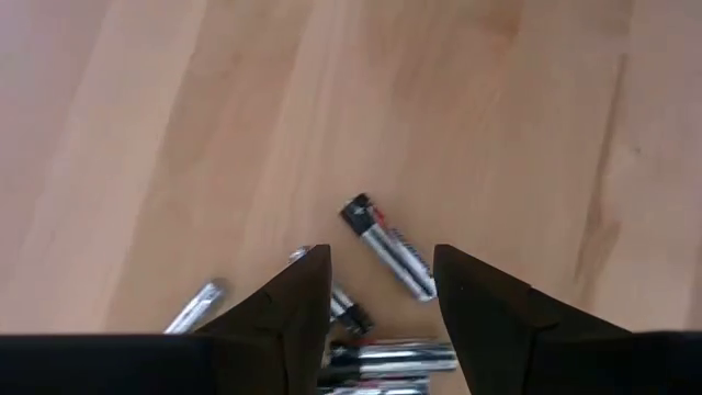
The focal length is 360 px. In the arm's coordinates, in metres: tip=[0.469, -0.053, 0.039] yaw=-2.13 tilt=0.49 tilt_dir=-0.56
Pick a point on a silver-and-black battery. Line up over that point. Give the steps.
Silver-and-black battery: at (362, 214)
Going straight down, the gripper lands at: (379, 261)
Offset right in the picture ≈ -0.007 m
Offset up in the picture ≈ 0.018 m
Picture right, in the arm's axes = (cos(yaw), sin(yaw)) = (cos(-2.13), sin(-2.13)) = (-0.531, -0.848)
Picture up, in the arm's axes = (-sin(yaw), cos(yaw)) = (0.848, -0.531)
Move = offset right × picture right + offset up × picture up = -0.007 × (-0.531, -0.848) + 0.018 × (0.848, -0.531) = (0.019, -0.004) m
Goal = tip + move = (0.469, -0.053) + (0.019, -0.004) = (0.488, -0.057) m
Length of the move = √(0.019² + (-0.004)²) = 0.019 m
Lined up to begin with (within 0.02 m)? 0.019 < 0.02, so yes
